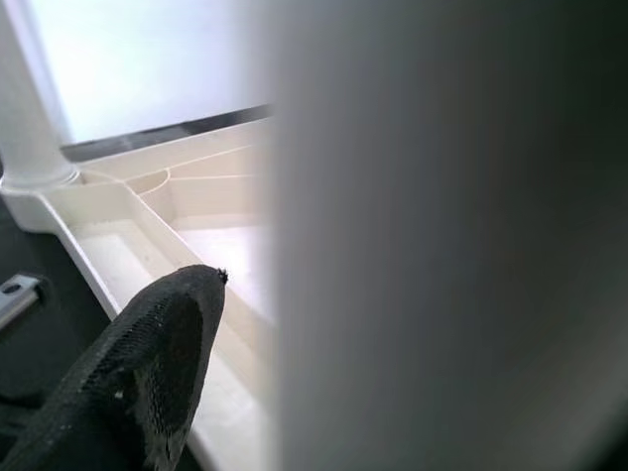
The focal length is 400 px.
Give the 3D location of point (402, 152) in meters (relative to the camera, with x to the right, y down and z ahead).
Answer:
(0.025, -0.024, 0.113)

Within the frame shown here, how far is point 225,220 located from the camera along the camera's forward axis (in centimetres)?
34.2

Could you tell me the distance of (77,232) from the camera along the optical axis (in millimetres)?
297

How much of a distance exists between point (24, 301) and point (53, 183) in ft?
0.66

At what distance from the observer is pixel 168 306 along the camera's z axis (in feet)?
0.24

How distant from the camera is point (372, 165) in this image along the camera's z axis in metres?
0.12

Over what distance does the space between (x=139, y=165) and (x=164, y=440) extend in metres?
0.34

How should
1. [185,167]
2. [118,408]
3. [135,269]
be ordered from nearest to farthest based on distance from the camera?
[118,408]
[135,269]
[185,167]

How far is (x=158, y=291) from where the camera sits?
80 mm

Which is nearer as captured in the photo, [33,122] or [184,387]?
[184,387]

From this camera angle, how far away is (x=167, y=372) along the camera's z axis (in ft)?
0.23

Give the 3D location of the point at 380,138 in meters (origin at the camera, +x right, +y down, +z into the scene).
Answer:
(0.019, -0.028, 0.115)

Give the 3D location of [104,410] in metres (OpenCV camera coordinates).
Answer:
(-0.031, 0.026, 0.060)

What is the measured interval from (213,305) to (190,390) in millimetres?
19

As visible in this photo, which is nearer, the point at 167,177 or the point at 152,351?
the point at 152,351

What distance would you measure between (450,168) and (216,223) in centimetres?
25.6

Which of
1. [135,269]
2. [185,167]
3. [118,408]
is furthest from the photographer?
[185,167]

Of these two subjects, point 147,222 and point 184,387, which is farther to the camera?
point 147,222

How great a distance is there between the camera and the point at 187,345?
0.08 metres

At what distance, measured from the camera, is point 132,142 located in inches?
19.99

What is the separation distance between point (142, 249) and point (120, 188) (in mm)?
78

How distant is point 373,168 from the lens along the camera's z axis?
115 millimetres
